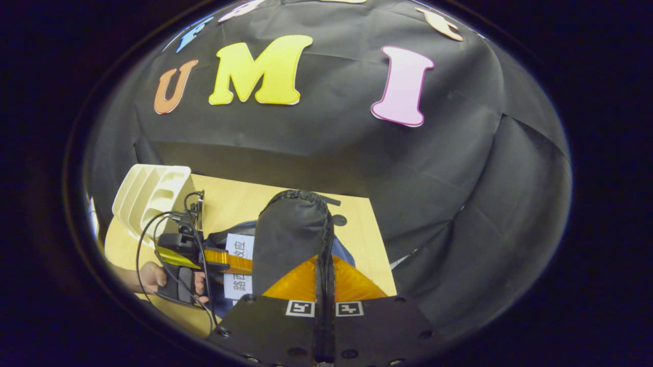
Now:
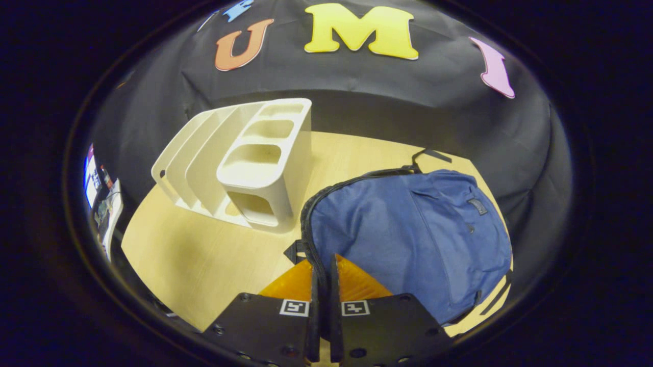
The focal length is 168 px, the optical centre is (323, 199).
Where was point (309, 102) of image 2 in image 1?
[188, 170]
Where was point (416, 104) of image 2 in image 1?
[294, 154]
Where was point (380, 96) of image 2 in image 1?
[262, 148]
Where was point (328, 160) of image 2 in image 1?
[220, 209]
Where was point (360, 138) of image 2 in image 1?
[252, 186]
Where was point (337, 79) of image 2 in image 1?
[229, 134]
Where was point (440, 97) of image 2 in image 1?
[320, 143]
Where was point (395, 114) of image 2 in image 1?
[277, 165]
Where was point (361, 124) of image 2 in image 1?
[252, 174]
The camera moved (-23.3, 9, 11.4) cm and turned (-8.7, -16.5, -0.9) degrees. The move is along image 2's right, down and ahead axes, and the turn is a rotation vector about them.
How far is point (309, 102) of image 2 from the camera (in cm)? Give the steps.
Match in image 1: (188, 170)
Lens distortion: too large to triangulate
Depth by eye: about 31.8 cm
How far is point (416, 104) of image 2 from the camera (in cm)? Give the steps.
Match in image 1: (294, 154)
Lens distortion: too large to triangulate
Depth by eye: about 39.6 cm
